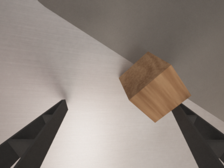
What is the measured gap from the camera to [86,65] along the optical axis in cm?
10.6

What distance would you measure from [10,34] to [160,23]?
4.44 inches

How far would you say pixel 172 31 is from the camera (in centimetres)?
10.2

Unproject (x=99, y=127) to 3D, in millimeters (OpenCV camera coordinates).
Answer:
(-14, 53, 145)

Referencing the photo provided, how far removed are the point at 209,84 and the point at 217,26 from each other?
0.068 metres

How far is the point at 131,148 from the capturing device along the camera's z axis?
176mm

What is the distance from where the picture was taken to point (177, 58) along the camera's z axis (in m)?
0.115

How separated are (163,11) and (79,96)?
10.5cm

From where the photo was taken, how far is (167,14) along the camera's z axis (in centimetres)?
9.5

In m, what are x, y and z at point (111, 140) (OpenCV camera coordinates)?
(-0.001, 0.075, 0.159)

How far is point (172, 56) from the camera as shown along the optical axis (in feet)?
0.372

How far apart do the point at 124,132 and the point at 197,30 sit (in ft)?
0.456

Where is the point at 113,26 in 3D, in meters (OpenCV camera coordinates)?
(0.002, -0.045, 0.094)

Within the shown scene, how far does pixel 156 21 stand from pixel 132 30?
2.1cm

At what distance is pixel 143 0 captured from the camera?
0.290 feet

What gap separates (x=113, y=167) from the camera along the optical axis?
19.2cm

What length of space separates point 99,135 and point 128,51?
10.9 cm

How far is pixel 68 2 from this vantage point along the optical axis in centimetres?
8.3
